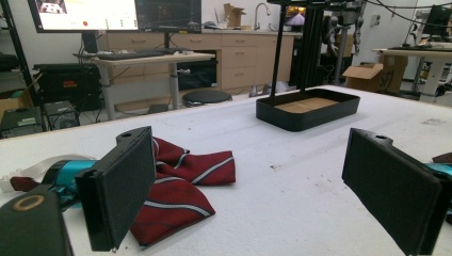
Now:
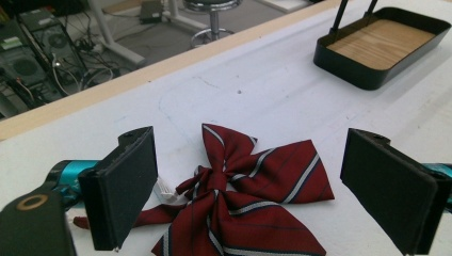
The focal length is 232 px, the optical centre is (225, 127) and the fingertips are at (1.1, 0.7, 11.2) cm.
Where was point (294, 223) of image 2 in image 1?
[192, 189]
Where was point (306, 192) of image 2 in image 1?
[212, 176]
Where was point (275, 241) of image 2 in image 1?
[173, 197]
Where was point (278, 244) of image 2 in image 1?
[175, 199]
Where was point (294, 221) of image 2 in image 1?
[192, 188]
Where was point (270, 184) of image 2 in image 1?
[184, 170]
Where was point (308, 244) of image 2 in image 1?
[199, 202]
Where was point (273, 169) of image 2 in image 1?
[190, 162]
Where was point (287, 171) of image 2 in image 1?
[201, 163]
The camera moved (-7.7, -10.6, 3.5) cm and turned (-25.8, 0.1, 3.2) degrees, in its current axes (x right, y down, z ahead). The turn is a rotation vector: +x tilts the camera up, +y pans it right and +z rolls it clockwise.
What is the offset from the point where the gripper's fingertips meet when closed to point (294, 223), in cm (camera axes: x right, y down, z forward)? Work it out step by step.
In image 1: (192, 189)
Lens distortion: small
Without the rotation = (192, 189) rotated by (25.8, -0.1, -3.2) degrees = (193, 84)
Parallax in y = 84 − 223 = -139 px
Pixels from centre = 84 − 127 = -43 px
Depth = (focal length × move down − pixels from centre × move ahead) / parallax = (232 × (-10.6) − (-43) × 3.5) / (-139) = (-2459.2 − (-150.5)) / (-139) = -2308.7 / (-139) = 16.6 cm
Right of the camera = (x − centre x) × depth / focal length = (294 − 225) × 16.6 / 232 = 4.9 cm
Down from the camera = (y − centre y) × depth / focal length = (223 − 127) × 16.6 / 232 = 6.9 cm
Offset = (right, down, depth) − fingertips = (4.9, 6.9, 16.6) − (1.1, 0.7, 11.2) = (3.8, 6.2, 5.4) cm
Between the fingers? no
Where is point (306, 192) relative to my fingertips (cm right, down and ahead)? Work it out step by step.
In image 1: (212, 176)
Lens distortion: small
Without the rotation = (212, 176) rotated by (25.8, -0.1, -3.2) degrees = (211, 70)
Parallax in y = 70 − 192 = -122 px
Pixels from centre = 70 − 127 = -57 px
Depth = (focal length × move down − pixels from centre × move ahead) / parallax = (232 × (-10.6) − (-57) × 3.5) / (-122) = (-2459.2 − (-199.5)) / (-122) = -2259.7 / (-122) = 18.5 cm
Right of the camera = (x − centre x) × depth / focal length = (306 − 225) × 18.5 / 232 = 6.5 cm
Down from the camera = (y − centre y) × depth / focal length = (192 − 127) × 18.5 / 232 = 5.2 cm
Offset = (right, down, depth) − fingertips = (6.5, 5.2, 18.5) − (1.1, 0.7, 11.2) = (5.4, 4.5, 7.3) cm
Between the fingers? no
